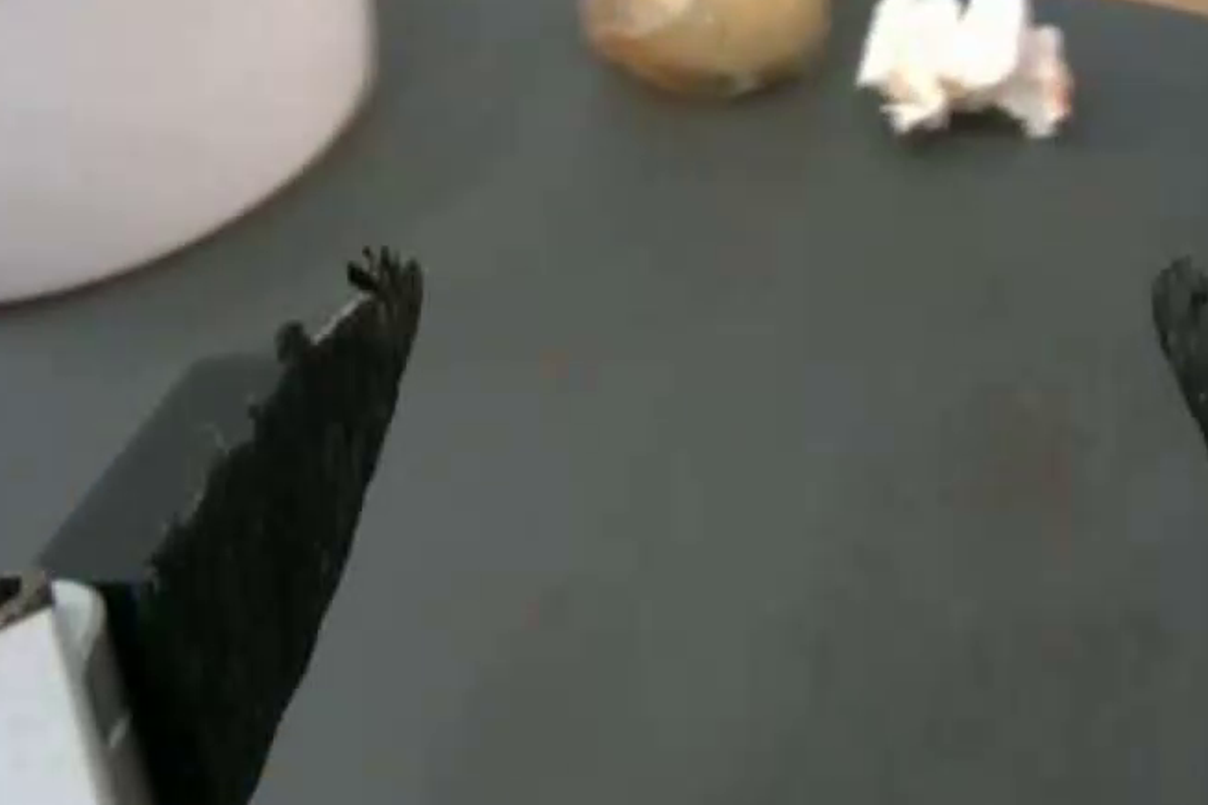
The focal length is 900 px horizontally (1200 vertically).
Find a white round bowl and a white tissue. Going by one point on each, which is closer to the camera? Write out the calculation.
White round bowl: pixel (104, 6), depth ≈ 23.7 cm
White tissue: pixel (941, 61), depth ≈ 31.1 cm
Comparison: 23.7 < 31.1
Answer: white round bowl
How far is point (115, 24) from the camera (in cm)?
24.2
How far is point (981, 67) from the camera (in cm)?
30.8
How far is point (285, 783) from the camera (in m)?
0.174
